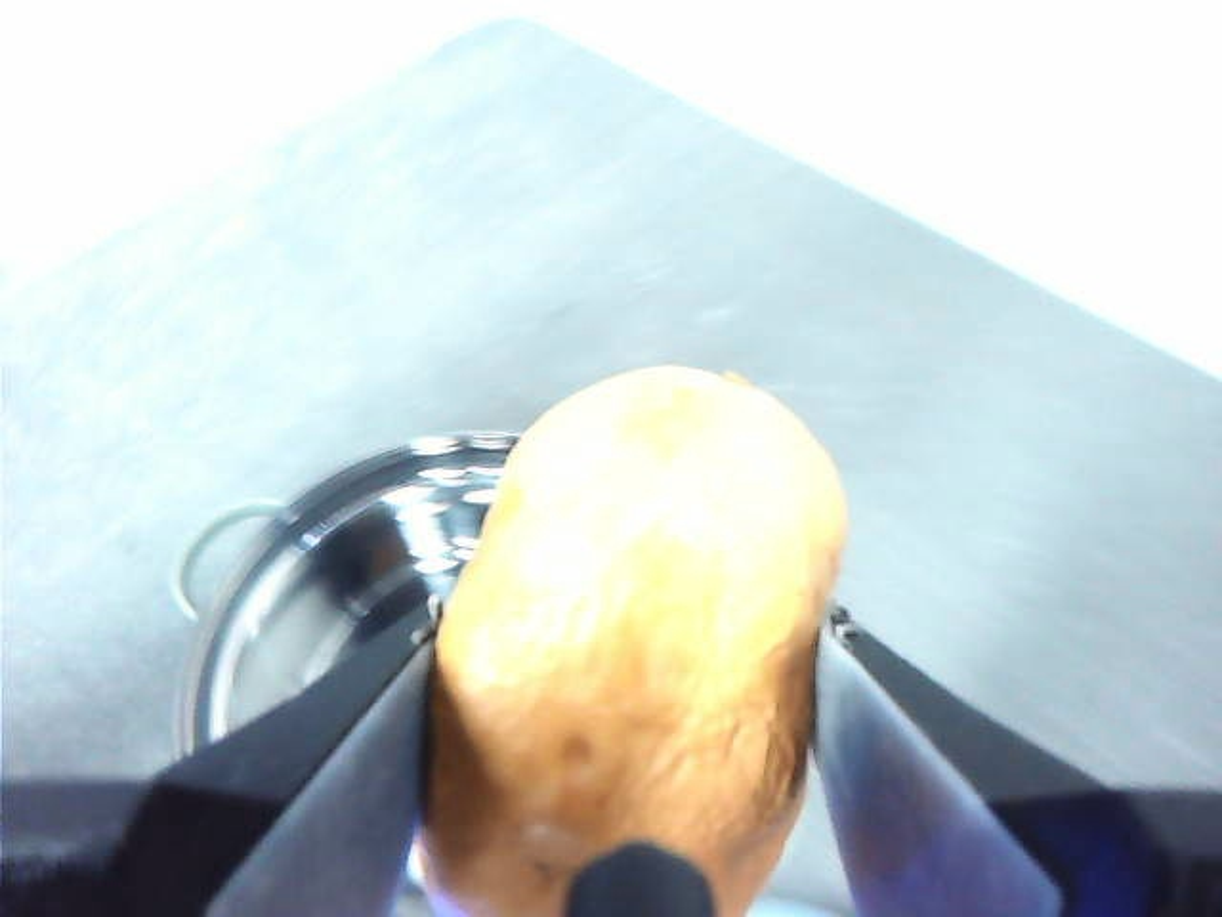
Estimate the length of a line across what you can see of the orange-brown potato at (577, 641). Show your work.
Actual span ≈ 5.8 cm
Opposite edges: (443, 619), (810, 681)
Span in pixels = √((810 − 443)² + (681 − 619)²) = 372 px
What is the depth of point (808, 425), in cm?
59.5
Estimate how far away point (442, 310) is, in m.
0.655
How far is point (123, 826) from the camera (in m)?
0.068
